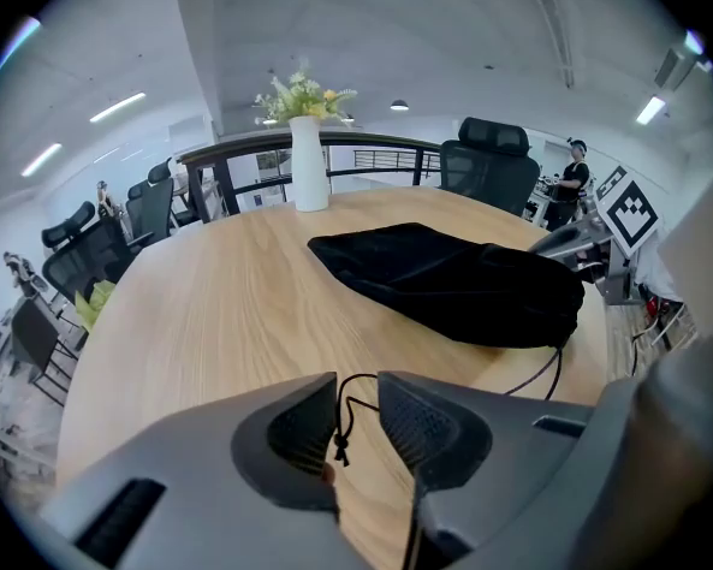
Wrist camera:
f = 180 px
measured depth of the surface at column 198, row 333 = 0.158 m.
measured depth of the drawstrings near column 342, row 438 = 0.098 m.
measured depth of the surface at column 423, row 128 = 4.253 m.
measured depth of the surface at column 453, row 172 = 0.772 m.
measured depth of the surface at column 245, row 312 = 0.184 m.
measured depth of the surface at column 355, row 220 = 0.393 m.
